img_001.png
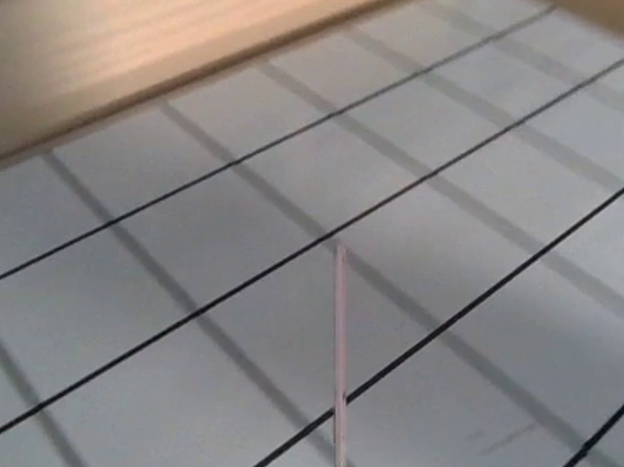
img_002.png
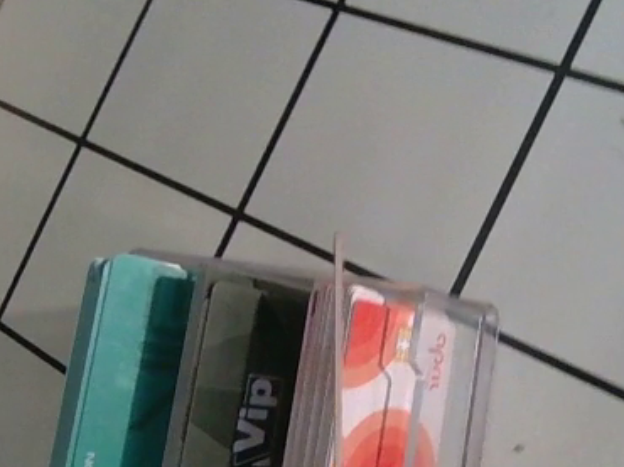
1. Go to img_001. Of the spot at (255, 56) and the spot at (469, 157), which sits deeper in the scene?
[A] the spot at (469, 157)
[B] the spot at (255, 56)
[B] the spot at (255, 56)
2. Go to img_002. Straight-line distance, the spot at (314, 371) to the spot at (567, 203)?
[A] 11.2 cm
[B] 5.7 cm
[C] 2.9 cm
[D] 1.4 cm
[A] 11.2 cm
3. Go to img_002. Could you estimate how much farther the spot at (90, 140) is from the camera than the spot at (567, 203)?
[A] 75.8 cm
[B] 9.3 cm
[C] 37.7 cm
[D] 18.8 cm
[B] 9.3 cm
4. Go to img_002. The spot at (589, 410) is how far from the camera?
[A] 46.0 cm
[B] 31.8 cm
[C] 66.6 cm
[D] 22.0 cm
[D] 22.0 cm
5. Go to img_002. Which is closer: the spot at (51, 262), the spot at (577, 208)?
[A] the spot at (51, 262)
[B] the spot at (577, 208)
[B] the spot at (577, 208)
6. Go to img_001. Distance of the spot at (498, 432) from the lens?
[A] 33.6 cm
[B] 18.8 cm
[A] 33.6 cm
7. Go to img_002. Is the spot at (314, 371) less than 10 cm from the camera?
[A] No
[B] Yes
[A] No
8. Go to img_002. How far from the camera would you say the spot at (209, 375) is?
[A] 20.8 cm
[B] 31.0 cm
[A] 20.8 cm
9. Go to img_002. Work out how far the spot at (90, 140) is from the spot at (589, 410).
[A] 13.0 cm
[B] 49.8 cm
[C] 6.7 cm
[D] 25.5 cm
[D] 25.5 cm
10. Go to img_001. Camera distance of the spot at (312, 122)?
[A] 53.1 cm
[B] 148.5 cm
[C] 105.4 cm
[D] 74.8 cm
[A] 53.1 cm
